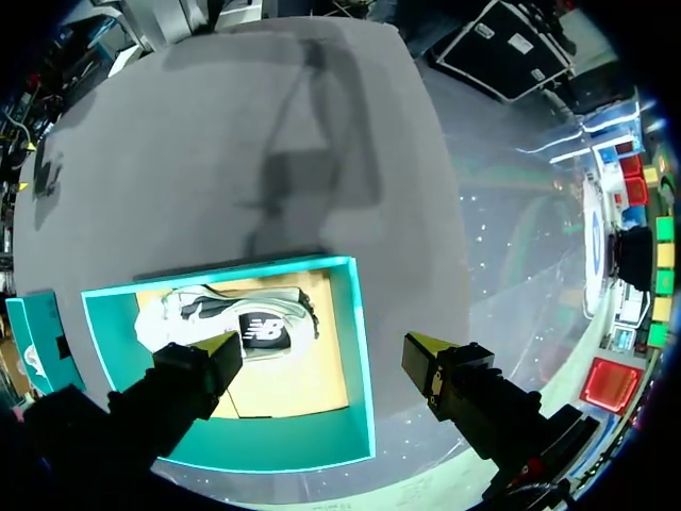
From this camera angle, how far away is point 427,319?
38.5 centimetres

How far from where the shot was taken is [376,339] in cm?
36.7

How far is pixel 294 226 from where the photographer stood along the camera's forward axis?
0.34 metres

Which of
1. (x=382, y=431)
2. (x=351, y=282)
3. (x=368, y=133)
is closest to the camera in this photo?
(x=351, y=282)

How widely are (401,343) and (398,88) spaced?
51.7 centimetres

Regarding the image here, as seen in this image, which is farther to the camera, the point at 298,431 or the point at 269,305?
the point at 298,431

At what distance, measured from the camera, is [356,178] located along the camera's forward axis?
35.8 centimetres

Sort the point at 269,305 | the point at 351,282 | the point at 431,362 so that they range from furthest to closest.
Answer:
the point at 269,305 → the point at 351,282 → the point at 431,362

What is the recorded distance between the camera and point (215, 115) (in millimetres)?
313

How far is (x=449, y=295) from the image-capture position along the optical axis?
0.39m

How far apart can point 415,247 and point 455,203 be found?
0.447ft

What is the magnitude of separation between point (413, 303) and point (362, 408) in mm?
206

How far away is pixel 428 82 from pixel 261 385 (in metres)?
1.92

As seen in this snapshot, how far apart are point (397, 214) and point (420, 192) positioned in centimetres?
6.8

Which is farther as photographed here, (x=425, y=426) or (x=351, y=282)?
(x=425, y=426)

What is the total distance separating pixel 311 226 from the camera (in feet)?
1.14

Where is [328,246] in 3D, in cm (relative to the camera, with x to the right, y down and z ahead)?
(-0.7, -1.3, 35.1)

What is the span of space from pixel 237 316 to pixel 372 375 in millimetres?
270

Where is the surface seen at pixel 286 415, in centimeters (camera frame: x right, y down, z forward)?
(-8.4, 29.6, 33.2)

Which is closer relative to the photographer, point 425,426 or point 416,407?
point 416,407

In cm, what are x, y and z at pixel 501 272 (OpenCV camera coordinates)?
(122.3, 12.5, 129.3)

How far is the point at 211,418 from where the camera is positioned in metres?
0.30

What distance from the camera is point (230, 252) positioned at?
1.068 feet
